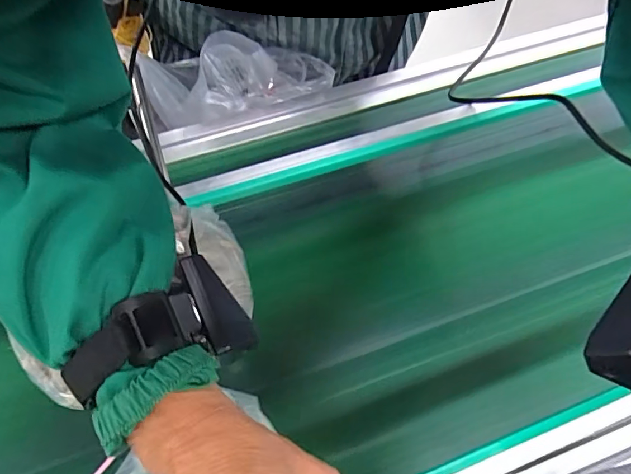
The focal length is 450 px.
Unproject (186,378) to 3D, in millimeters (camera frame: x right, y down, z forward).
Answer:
(-65, 71, 222)

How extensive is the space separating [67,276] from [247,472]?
132mm

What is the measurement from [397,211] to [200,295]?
0.301 m

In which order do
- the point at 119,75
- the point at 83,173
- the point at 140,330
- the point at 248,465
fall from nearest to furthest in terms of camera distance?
the point at 248,465, the point at 140,330, the point at 83,173, the point at 119,75

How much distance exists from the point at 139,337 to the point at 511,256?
41.0 cm

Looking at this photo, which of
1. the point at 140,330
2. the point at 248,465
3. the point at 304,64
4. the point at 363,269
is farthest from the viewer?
the point at 304,64

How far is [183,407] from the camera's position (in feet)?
0.727

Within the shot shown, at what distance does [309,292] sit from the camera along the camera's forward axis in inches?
18.63

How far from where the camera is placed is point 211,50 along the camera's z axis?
0.531 metres

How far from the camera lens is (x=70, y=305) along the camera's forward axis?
0.716 feet

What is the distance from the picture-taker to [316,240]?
0.492 metres

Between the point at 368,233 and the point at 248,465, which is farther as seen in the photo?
the point at 368,233

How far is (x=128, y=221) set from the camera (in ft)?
0.911

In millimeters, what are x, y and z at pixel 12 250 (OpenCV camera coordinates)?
(-155, 7, 217)

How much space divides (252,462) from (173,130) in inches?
15.76

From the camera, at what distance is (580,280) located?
48.1 cm

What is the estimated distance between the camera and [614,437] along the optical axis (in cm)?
43.5

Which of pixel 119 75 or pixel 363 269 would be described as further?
pixel 363 269

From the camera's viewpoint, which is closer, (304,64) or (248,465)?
(248,465)

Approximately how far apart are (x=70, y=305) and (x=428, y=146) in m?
0.434

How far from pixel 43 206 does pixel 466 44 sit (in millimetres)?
984

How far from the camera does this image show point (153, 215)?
292 millimetres

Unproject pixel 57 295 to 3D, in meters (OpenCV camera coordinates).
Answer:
(-0.134, 0.030, 0.222)
